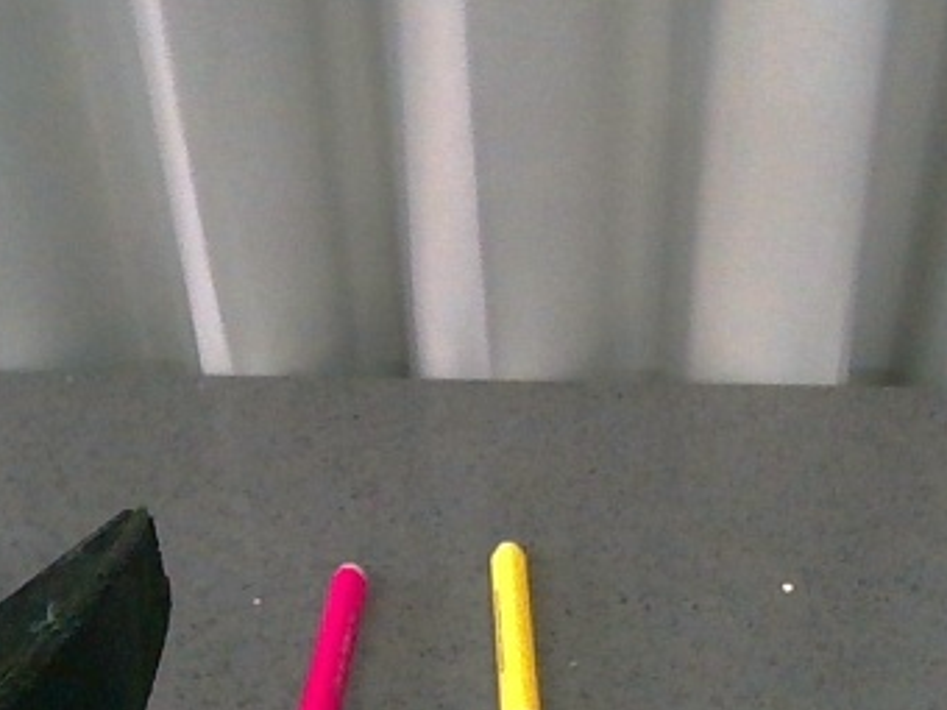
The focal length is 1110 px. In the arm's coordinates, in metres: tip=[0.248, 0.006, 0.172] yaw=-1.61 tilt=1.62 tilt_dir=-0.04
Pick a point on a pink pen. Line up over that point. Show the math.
Pink pen: pixel (321, 705)
Going straight down, the gripper lands: below the image
Error right in the image ≈ -0.089 m
Error up in the image ≈ 0.233 m
Image right, in the arm's axes = (cos(yaw), sin(yaw)) = (cos(-1.61), sin(-1.61)) = (-0.039, -0.999)
Image up, in the arm's axes = (-sin(yaw), cos(yaw)) = (0.999, -0.039)
Move = error right × image right + error up × image up = -0.089 × (-0.039, -0.999) + 0.233 × (0.999, -0.039) = (0.236, 0.080) m
New position = tip + move = (0.248, 0.006) + (0.236, 0.080) = (0.484, 0.086) m
Distance to move = √(0.236² + 0.080²) = 0.249 m
Lined up before moving (within 0.02 m)? 0.249 ≥ 0.02, so no
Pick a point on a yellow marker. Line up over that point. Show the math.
Yellow marker: pixel (519, 677)
Going straight down, the gripper lands: below the image
Error right in the image ≈ -0.013 m
Error up in the image ≈ 0.247 m
Image right, in the arm's axes = (cos(yaw), sin(yaw)) = (cos(-1.61), sin(-1.61)) = (-0.039, -0.999)
Image up, in the arm's axes = (-sin(yaw), cos(yaw)) = (0.999, -0.039)
Move = error right × image right + error up × image up = -0.013 × (-0.039, -0.999) + 0.247 × (0.999, -0.039) = (0.247, 0.003) m
New position = tip + move = (0.248, 0.006) + (0.247, 0.003) = (0.495, 0.009) m
Distance to move = √(0.247² + 0.003²) = 0.247 m
Lined up before moving (within 0.02 m)? 0.247 ≥ 0.02, so no
